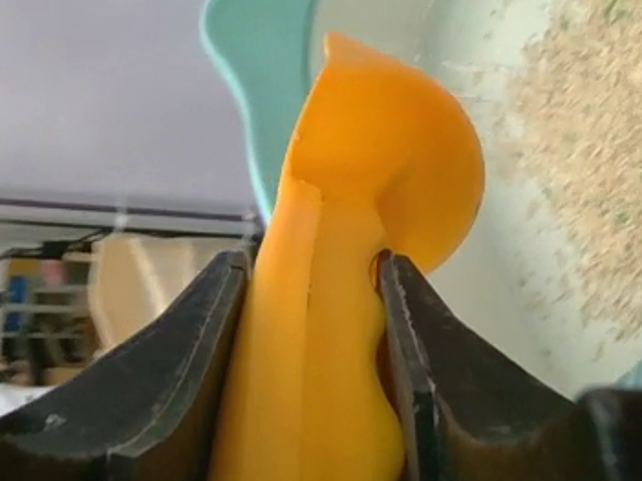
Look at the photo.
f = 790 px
The distance from the camera to the surface at x=566, y=86 comes out to 464 mm.
In camera coordinates, the surface at x=474, y=112 has a depth of 556 mm.
When the surface at x=185, y=330 and the surface at x=121, y=106 are compared by distance to the camera, the closer is the surface at x=185, y=330.
